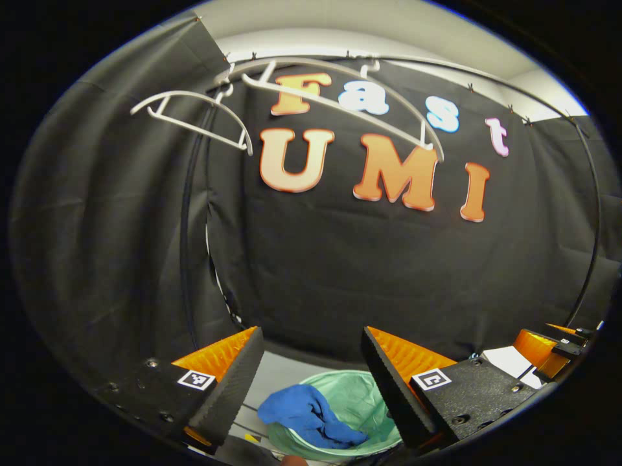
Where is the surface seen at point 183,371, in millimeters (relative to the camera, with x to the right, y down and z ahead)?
(-63, 77, 65)

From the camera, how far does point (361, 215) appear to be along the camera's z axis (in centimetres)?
80.3

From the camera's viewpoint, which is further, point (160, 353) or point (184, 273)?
point (160, 353)

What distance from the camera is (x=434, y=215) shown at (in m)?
0.729

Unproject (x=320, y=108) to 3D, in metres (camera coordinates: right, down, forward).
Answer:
(0.038, -0.624, 0.760)

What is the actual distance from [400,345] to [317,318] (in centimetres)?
90.9

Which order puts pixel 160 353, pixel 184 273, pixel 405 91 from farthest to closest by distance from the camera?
pixel 405 91 → pixel 160 353 → pixel 184 273

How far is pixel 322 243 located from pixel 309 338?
601 mm

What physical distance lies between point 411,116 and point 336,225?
0.673 m

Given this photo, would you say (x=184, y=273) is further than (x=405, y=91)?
No

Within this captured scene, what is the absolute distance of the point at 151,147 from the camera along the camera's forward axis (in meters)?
0.508

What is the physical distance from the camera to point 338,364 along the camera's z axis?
959 millimetres

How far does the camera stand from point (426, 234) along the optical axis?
2.448 feet

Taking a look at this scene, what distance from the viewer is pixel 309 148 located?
0.793 metres

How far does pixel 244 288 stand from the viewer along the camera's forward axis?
101.4cm

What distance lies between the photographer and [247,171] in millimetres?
878

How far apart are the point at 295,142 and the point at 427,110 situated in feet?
2.132

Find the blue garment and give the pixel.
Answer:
[309,418]

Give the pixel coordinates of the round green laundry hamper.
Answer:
[365, 405]
